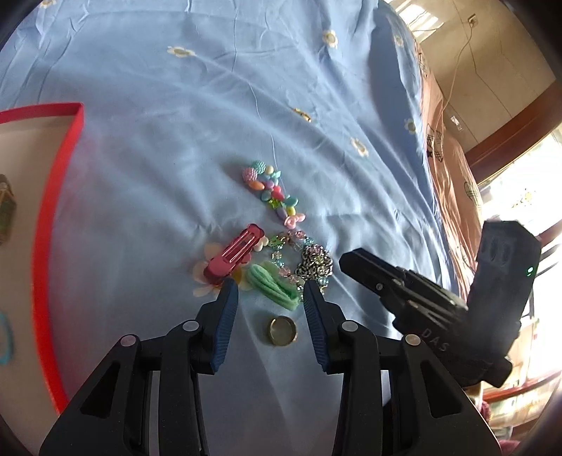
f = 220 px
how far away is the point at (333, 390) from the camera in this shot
about 133 mm
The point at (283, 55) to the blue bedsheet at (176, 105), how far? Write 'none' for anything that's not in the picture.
about 274 mm
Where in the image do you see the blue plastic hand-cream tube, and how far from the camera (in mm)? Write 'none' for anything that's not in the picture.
none
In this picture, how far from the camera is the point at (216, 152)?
about 184 mm
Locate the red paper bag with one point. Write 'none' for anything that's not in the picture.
none
